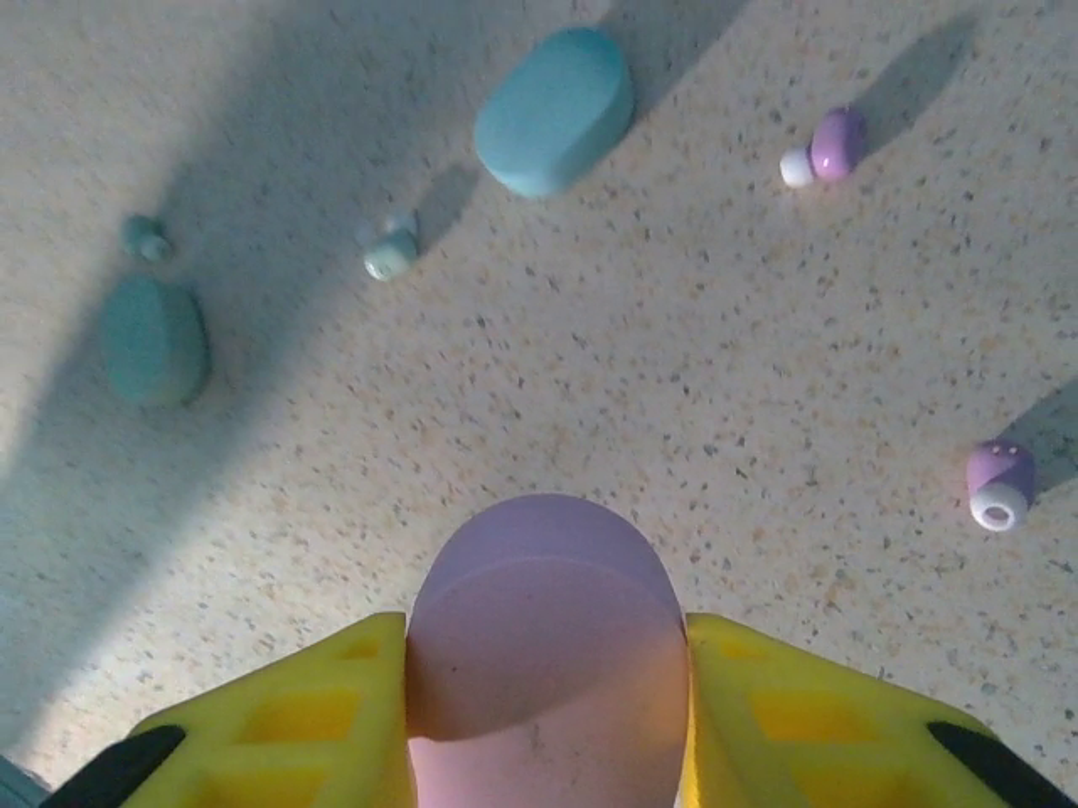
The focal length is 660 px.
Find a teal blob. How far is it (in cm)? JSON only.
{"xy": [152, 337], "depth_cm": 28.2}
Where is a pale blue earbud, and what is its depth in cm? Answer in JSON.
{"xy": [391, 248], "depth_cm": 25.4}
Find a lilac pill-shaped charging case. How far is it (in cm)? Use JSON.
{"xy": [548, 615], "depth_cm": 8.2}
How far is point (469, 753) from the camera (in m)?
0.084
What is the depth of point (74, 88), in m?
0.370
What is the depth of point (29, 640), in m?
0.324
